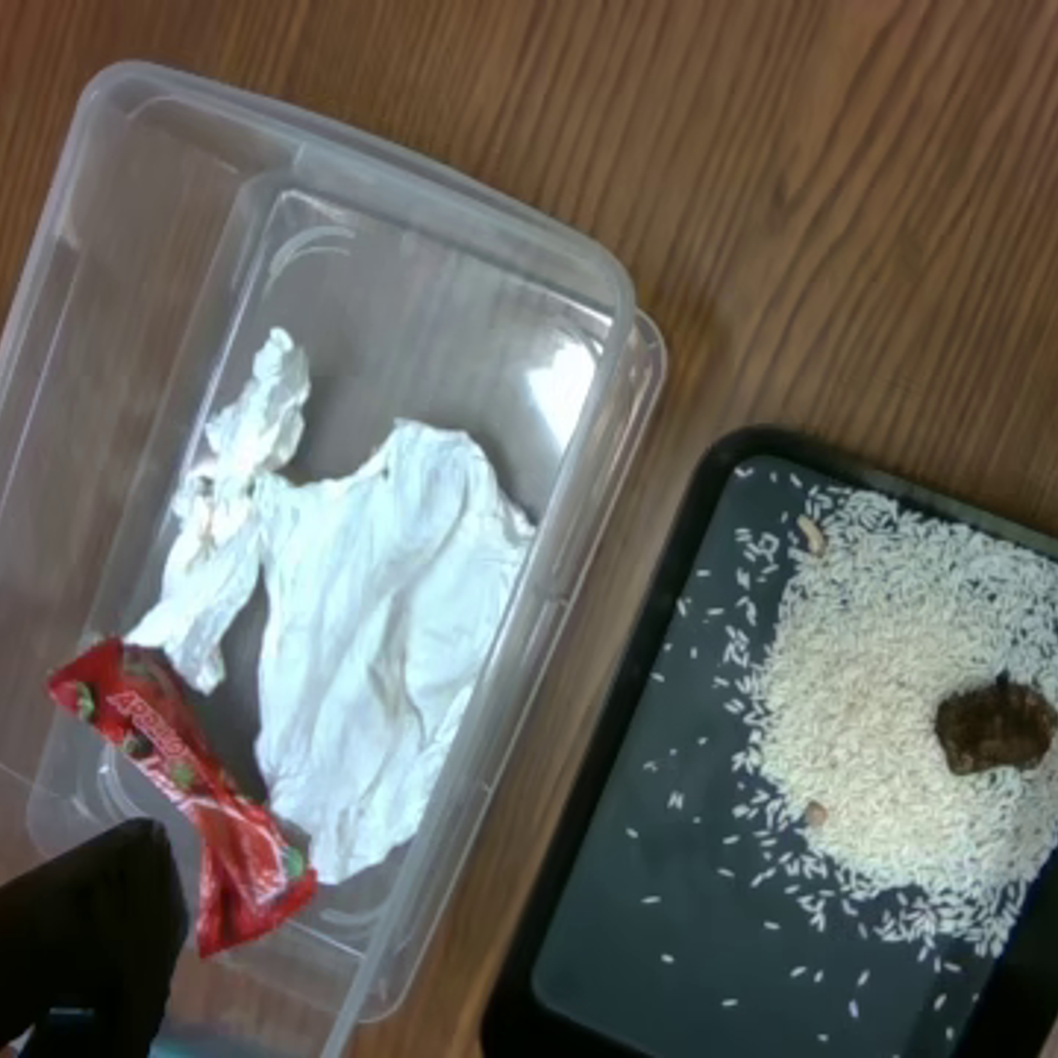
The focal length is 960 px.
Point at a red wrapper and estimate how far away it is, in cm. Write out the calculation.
Position in the image: (171, 780)
Endpoints: (101, 641), (267, 932)
Span in the image = √((267 − 101)² + (932 − 641)²) = 335 px
Physical span ≈ 13.6 cm
Distance = focal length × physical span / span in the image = 960 × 13.6 / 335 = 39.0 cm
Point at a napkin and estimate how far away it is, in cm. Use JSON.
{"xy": [362, 636], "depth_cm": 38.5}
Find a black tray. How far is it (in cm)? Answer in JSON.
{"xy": [671, 912], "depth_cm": 39.3}
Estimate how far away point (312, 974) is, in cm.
42.0
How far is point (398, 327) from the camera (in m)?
0.386
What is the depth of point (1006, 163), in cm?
35.2
